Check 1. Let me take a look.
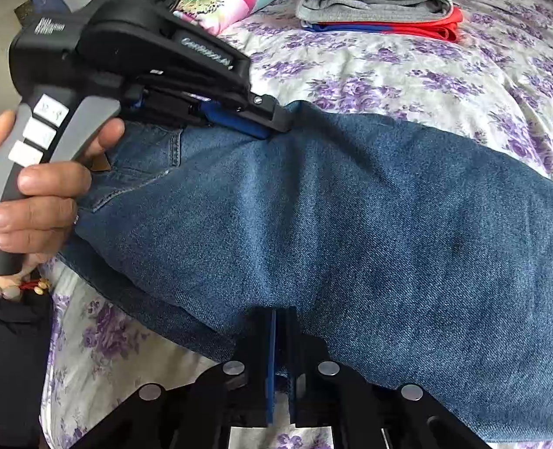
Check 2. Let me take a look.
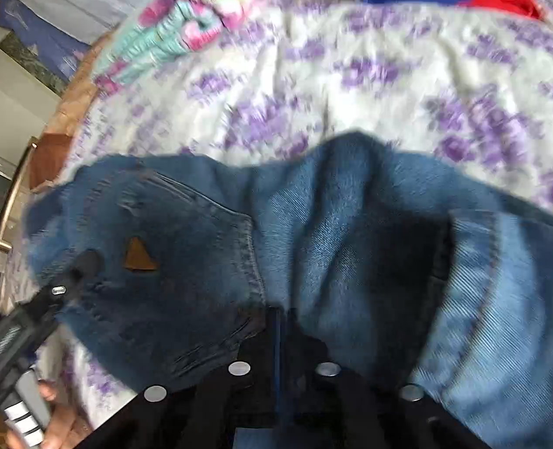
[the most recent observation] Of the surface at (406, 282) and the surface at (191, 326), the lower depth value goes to the surface at (406, 282).
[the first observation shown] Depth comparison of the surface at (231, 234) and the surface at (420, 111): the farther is the surface at (420, 111).
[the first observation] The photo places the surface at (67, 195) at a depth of 103 mm.
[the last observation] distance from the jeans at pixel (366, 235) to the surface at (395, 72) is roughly 132 mm
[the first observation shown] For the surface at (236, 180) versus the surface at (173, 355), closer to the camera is the surface at (173, 355).
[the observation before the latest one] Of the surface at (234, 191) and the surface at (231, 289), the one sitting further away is the surface at (234, 191).
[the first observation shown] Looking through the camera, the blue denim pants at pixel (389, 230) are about 106 mm away.
